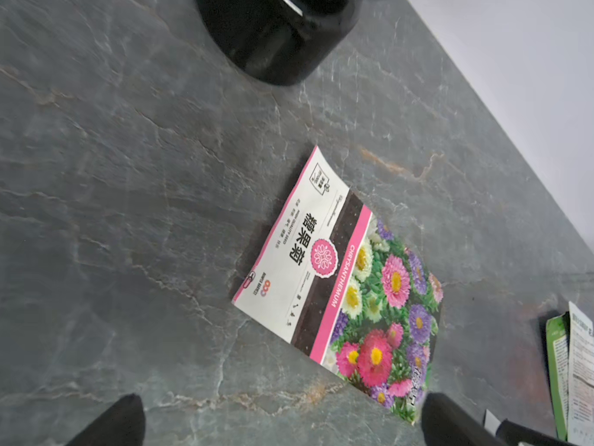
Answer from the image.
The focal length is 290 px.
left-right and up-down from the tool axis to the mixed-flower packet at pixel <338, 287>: 4.2 centimeters to the right; 2.4 centimeters down.
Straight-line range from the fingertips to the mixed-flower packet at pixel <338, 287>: 11.3 centimeters.
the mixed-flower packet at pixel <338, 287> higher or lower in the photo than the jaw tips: Higher.
